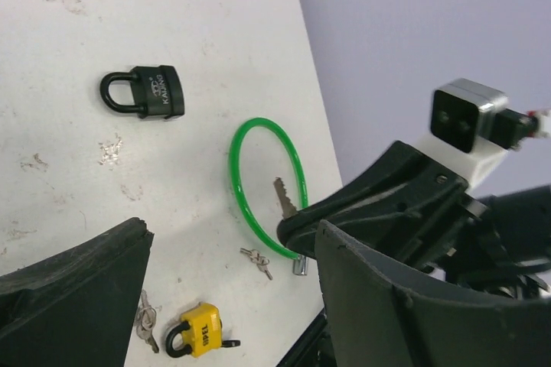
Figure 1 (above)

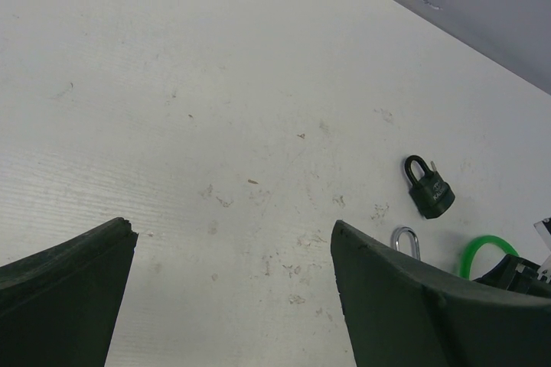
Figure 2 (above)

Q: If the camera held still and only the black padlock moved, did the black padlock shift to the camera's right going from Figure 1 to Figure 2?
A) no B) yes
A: B
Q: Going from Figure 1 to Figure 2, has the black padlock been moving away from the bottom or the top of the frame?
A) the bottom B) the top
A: B
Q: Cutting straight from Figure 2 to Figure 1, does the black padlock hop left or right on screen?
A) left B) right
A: A
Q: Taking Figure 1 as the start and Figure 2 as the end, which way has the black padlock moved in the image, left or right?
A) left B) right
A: B
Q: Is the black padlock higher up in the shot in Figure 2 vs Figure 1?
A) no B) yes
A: A
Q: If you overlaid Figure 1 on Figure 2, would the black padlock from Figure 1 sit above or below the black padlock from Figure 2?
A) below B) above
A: B
